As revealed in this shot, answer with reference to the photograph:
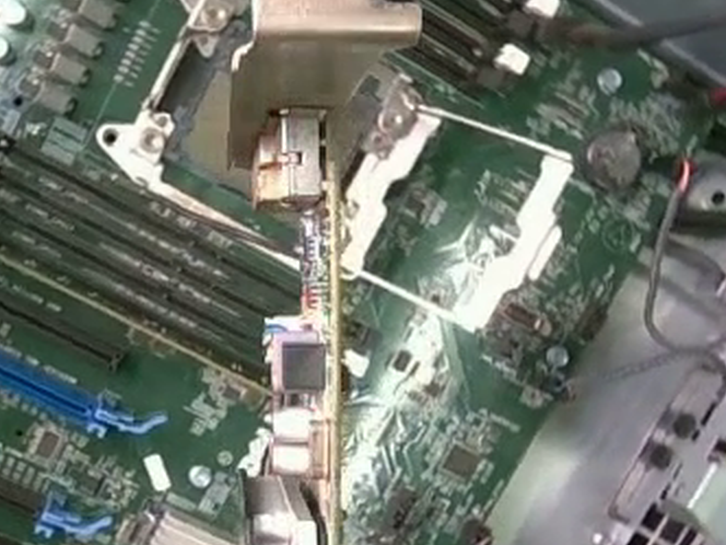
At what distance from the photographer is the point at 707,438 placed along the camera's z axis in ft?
0.886

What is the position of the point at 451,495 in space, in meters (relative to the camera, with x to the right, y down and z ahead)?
(0.034, 0.085, 0.329)

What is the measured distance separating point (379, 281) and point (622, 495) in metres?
0.153

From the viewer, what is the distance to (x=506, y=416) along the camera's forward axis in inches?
13.06

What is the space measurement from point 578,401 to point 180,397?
0.525ft

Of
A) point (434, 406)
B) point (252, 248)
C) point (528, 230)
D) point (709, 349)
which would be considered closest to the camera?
point (528, 230)

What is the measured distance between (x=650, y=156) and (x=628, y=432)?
10.9 centimetres

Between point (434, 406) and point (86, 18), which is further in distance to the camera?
point (434, 406)

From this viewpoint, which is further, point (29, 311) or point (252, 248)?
point (252, 248)

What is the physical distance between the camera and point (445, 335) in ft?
1.061

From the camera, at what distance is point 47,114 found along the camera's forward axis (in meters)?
0.285

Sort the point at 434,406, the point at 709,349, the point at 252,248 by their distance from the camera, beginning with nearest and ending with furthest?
the point at 252,248 < the point at 434,406 < the point at 709,349

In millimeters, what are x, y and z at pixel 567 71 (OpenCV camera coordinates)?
(71, -71, 328)

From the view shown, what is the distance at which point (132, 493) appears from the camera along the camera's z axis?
0.300 meters

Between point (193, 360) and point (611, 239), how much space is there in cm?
16.1

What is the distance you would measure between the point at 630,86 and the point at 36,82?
0.690 ft

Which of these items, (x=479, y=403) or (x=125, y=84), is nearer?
(x=125, y=84)

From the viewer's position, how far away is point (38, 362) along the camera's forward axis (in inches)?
11.37

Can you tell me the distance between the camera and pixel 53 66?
27.9 centimetres

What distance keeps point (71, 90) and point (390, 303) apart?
0.437 feet

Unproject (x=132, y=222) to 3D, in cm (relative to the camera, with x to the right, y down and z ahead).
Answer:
(-7.9, -1.7, 29.2)

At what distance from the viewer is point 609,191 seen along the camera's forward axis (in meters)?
0.335

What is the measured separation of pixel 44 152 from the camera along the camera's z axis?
28.2 centimetres
